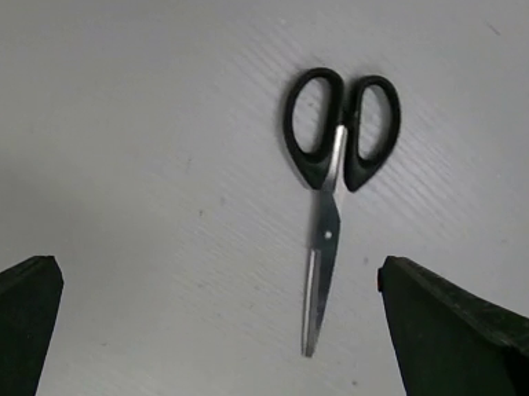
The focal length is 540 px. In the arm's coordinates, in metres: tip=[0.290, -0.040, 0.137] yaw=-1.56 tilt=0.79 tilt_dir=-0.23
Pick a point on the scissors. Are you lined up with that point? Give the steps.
Scissors: at (336, 153)
Going straight down, the gripper lands at: (171, 209)
Offset right in the image ≈ 0.086 m
Offset up in the image ≈ 0.027 m
Image right, in the arm's axes = (cos(yaw), sin(yaw)) = (cos(-1.56), sin(-1.56)) = (0.011, -1.000)
Image up, in the arm's axes = (-sin(yaw), cos(yaw)) = (1.000, 0.011)
Move = offset right × image right + offset up × image up = 0.086 × (0.011, -1.000) + 0.027 × (1.000, 0.011) = (0.028, -0.086) m
New position = tip + move = (0.290, -0.040) + (0.028, -0.086) = (0.318, -0.126) m
Distance to move = √(0.028² + (-0.086)²) = 0.090 m
Lined up (within 0.02 m)? 0.090 ≥ 0.02, so no
